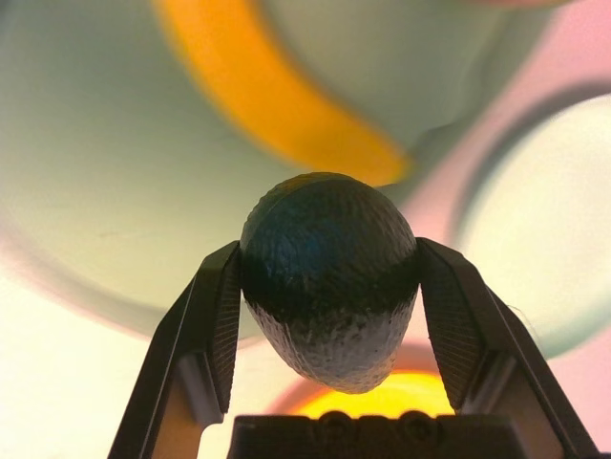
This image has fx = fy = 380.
> Distance from camera: which is greater, the small dark green avocado at pixel <328, 278> or the spot at <547, 41>?
spot at <547, 41>
> Hey, which is nearer the camera, the spot at <132, 68> or the spot at <148, 327>?
spot at <132, 68>
> Looking at this photo, what's the depth of the spot at <463, 190>, in m? Just the number.
0.242
> What's the z-distance of the spot at <597, 284> from the camera, in m? Just the number.
0.295
> Which is nearer to the camera, would you say: the spot at <442, 79> or the spot at <492, 304>?
spot at <492, 304>
> Not the pixel distance, the real one: how far is the small dark green avocado at pixel <328, 278> from the spot at <547, 41>, in m? Just the number.
0.219
